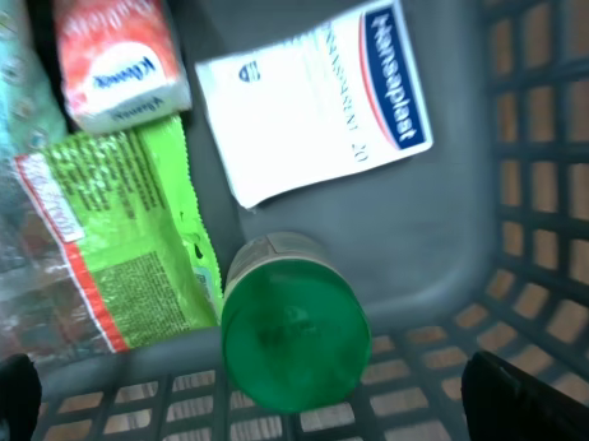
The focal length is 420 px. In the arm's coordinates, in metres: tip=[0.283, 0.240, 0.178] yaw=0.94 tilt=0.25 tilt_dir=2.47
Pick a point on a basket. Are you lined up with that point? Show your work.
Basket: at (491, 237)
Spot straight below the gripper: (249, 255)
Gap right in the picture ≈ 0.142 m
Gap up in the picture ≈ 0.000 m
Picture right, in the arm's axes = (cos(yaw), sin(yaw)) = (cos(0.94), sin(0.94)) = (0.590, 0.808)
Picture up, in the arm's axes = (-sin(yaw), cos(yaw)) = (-0.808, 0.590)
Move = gap right * picture right + gap up * picture up = 0.142 * (0.590, 0.808) + 0.000 * (-0.808, 0.590) = (0.084, 0.115) m
New position = tip + move = (0.283, 0.240) + (0.084, 0.115) = (0.367, 0.355) m
Distance to move = sqrt(0.084^2 + 0.115^2) = 0.142 m
Lined up (within 0.02 m)? 0.142 >= 0.02, so no
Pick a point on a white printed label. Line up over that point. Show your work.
White printed label: at (50, 196)
Spot straight below the gripper: (249, 255)
Gap right in the picture ≈ -0.105 m
Gap up in the picture ≈ 0.025 m
Picture right, in the arm's axes = (cos(yaw), sin(yaw)) = (cos(0.94), sin(0.94)) = (0.590, 0.808)
Picture up, in the arm's axes = (-sin(yaw), cos(yaw)) = (-0.808, 0.590)
Move = gap right * picture right + gap up * picture up = -0.105 * (0.590, 0.808) + 0.025 * (-0.808, 0.590) = (-0.082, -0.070) m
New position = tip + move = (0.283, 0.240) + (-0.082, -0.070) = (0.201, 0.170) m
Distance to move = sqrt((-0.082)^2 + (-0.070)^2) = 0.108 m
Lined up already (within 0.02 m)? 0.108 >= 0.02, so no
